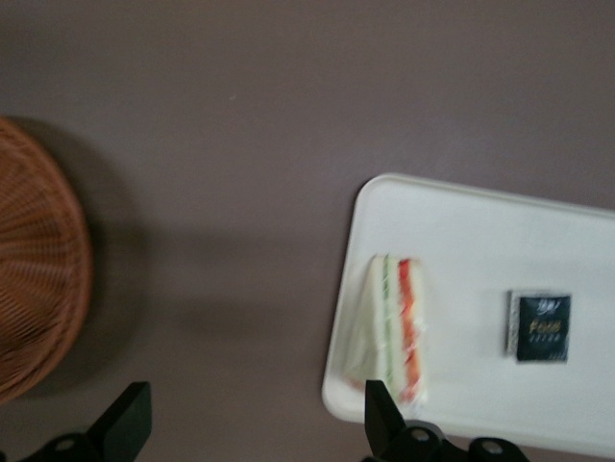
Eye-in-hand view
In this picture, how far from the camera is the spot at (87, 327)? Around 15.5 in.
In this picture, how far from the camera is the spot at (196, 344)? Around 15.8 in.
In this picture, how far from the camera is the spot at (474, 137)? Around 15.1 in.
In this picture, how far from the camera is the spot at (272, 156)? Around 15.1 in.
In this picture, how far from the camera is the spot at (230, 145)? Around 15.0 in.
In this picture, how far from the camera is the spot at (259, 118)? Around 14.9 in.
